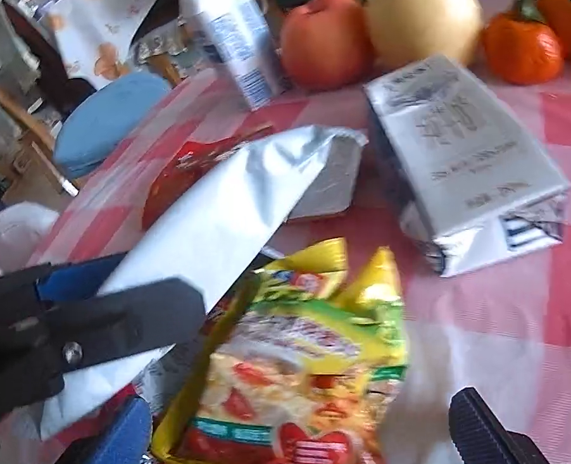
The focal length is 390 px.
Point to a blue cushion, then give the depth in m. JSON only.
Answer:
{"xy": [109, 119], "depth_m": 0.673}

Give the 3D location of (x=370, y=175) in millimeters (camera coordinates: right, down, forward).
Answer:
(44, -30, 197)

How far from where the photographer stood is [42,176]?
2.559 metres

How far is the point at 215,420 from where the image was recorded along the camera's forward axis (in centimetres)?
10.3

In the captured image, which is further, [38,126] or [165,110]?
[38,126]

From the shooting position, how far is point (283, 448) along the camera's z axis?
3.68 inches

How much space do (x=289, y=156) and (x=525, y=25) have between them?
7.51 inches

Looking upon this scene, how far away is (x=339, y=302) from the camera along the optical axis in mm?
108

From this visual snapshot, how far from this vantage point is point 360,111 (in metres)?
0.247

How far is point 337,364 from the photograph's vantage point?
0.326ft

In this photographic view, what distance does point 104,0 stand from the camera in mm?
1075

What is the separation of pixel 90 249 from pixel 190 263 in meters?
0.219

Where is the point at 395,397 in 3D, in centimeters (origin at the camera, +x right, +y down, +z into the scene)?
(3.7, 5.5, 11.8)

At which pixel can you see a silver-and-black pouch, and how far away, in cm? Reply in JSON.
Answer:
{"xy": [470, 161], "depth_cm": 13.3}

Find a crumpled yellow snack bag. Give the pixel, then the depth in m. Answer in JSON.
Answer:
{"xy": [305, 376], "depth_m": 0.100}

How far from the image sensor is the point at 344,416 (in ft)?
0.314

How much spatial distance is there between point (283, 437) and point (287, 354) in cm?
2.3

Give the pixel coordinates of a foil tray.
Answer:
[324, 180]

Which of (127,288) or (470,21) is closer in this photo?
(127,288)

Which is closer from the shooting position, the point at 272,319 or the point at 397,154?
the point at 272,319

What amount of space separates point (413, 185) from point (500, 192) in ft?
0.112
